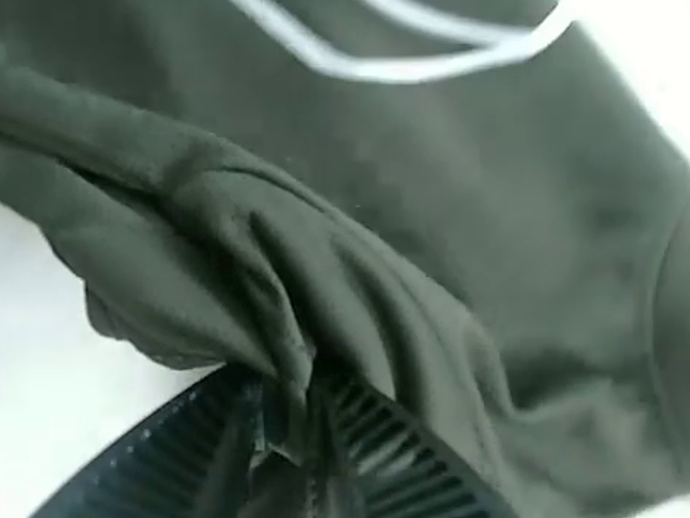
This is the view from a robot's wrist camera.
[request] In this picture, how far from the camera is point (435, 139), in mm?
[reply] 155 mm
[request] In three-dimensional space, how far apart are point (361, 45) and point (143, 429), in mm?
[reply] 96 mm
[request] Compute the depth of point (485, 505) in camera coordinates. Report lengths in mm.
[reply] 88 mm
